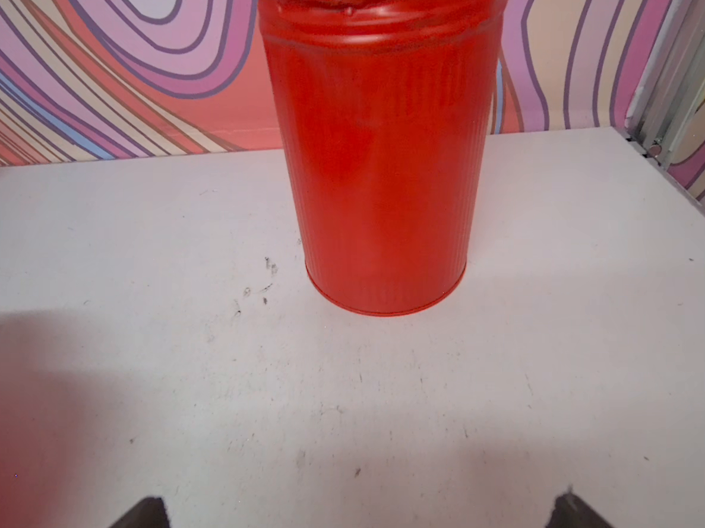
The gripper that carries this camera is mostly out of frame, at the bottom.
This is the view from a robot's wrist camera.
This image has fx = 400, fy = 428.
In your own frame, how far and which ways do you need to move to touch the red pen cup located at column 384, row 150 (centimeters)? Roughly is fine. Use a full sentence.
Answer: Getting the fingertips onto the red pen cup located at column 384, row 150 requires moving 1cm right, 6cm up and 11cm forward.
